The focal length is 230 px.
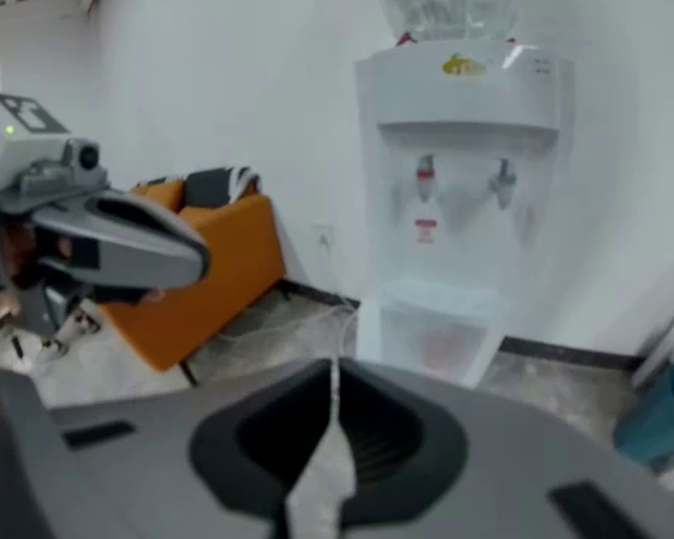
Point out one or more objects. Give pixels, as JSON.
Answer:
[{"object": "white water dispenser", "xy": [456, 172]}]

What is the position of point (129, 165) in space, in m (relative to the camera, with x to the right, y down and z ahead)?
(-1.847, -0.884, 1.429)

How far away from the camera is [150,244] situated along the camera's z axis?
0.097 metres

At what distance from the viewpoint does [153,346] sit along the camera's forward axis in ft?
1.781

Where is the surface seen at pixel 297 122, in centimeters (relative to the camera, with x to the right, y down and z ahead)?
(-12.7, -47.4, 63.0)

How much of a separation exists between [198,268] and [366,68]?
31.8 cm

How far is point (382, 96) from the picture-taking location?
9.81 inches

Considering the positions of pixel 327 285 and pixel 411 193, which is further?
pixel 327 285

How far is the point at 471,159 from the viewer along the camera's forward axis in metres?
0.275

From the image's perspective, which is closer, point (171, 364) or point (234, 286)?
point (171, 364)

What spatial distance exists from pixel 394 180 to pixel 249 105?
0.695 metres

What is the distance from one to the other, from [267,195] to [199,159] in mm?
481

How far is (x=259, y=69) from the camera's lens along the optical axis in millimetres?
569

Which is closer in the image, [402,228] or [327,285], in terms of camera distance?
[402,228]

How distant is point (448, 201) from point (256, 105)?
740mm

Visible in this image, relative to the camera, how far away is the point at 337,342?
87.6cm

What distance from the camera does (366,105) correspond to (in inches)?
10.46

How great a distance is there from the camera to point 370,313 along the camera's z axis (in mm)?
490
